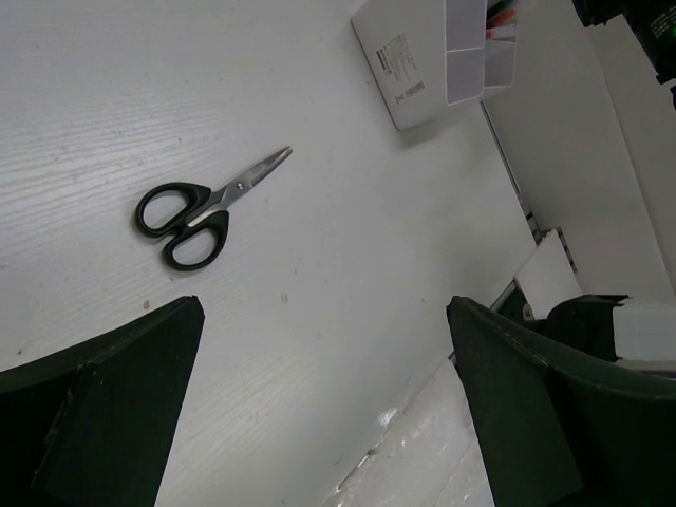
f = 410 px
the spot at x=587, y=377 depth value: 74 millimeters.
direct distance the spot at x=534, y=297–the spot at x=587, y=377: 604 millimeters.
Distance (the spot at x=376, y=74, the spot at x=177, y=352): 430 millimeters.
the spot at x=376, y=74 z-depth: 472 millimeters.
